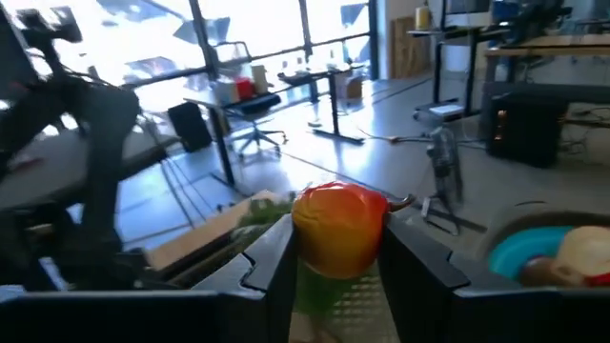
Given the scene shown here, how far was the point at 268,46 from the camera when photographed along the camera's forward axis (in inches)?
155.50

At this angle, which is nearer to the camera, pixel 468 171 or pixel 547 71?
pixel 468 171

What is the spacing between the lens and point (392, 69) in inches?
207.28

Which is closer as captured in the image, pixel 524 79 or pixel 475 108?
pixel 524 79

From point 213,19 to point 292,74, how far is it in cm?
146.3

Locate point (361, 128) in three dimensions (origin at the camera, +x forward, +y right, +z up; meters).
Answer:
(3.590, 0.593, 0.497)

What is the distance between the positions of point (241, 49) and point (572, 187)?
10.544ft

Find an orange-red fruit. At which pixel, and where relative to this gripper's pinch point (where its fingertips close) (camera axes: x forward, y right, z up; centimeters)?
[339,229], offset (-2.1, -0.2, 0.2)

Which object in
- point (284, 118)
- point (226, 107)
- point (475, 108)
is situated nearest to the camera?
point (226, 107)

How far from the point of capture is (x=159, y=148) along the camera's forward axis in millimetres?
916

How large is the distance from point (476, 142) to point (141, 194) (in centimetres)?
316.5

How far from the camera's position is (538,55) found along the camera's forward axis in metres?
2.343

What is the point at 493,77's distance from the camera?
2.732m

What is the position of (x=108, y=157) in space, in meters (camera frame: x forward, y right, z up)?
(0.495, -0.327, 0.021)

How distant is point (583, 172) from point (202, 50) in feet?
12.073

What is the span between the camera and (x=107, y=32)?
2.921 meters

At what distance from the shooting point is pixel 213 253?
65.3 cm

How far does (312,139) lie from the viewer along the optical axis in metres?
3.527
